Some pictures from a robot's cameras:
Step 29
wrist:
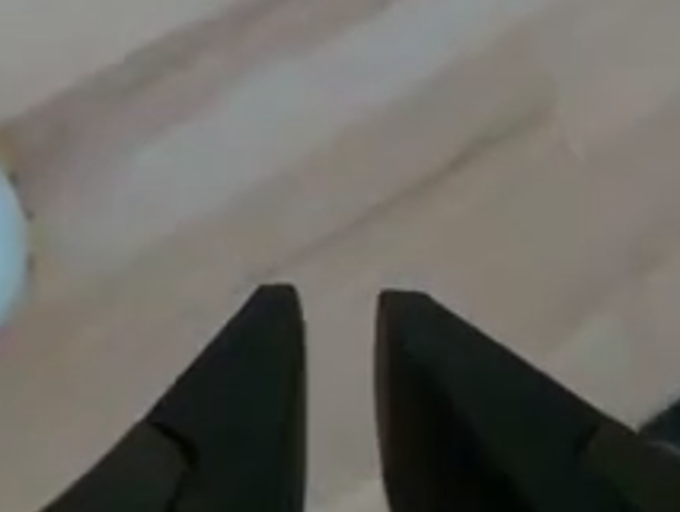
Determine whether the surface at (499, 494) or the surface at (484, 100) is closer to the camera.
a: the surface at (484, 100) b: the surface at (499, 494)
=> b: the surface at (499, 494)
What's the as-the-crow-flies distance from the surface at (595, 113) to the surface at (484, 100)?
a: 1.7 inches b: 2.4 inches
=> a: 1.7 inches
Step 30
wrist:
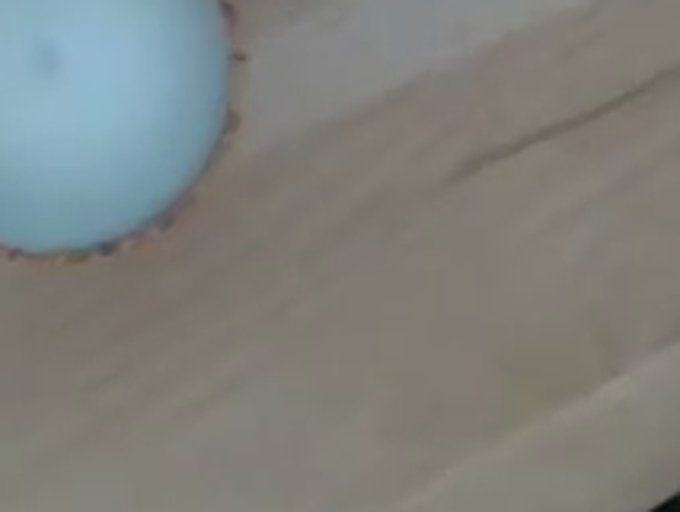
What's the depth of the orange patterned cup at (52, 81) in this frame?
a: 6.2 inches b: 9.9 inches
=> a: 6.2 inches
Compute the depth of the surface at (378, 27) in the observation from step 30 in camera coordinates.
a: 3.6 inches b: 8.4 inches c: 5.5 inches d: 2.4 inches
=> b: 8.4 inches
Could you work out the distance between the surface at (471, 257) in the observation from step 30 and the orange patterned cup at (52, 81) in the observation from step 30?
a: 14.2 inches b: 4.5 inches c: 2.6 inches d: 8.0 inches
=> b: 4.5 inches
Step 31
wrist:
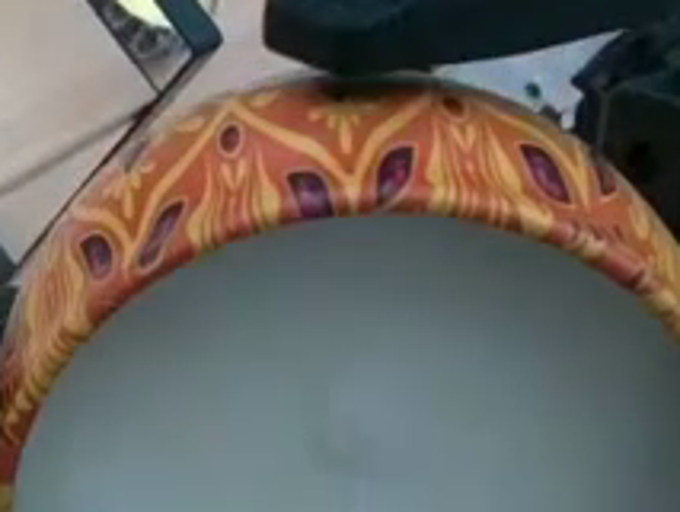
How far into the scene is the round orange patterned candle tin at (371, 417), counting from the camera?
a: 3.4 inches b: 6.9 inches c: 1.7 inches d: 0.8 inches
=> a: 3.4 inches
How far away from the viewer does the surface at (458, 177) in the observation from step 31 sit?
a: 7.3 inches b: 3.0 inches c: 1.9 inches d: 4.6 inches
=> b: 3.0 inches
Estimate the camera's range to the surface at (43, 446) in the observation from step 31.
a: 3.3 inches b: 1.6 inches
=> a: 3.3 inches
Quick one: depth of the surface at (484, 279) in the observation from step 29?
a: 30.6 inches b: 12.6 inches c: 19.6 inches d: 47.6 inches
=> b: 12.6 inches
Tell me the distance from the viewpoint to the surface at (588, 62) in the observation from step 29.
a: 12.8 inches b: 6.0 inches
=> a: 12.8 inches
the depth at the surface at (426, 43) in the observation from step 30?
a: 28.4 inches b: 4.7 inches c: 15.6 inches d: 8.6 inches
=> d: 8.6 inches
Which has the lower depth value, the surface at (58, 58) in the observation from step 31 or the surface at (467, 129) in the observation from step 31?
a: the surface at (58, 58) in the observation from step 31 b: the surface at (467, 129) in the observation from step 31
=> b: the surface at (467, 129) in the observation from step 31
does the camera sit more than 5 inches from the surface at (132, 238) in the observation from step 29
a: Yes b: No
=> a: Yes
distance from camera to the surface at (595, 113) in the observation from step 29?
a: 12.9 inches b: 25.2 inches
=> a: 12.9 inches
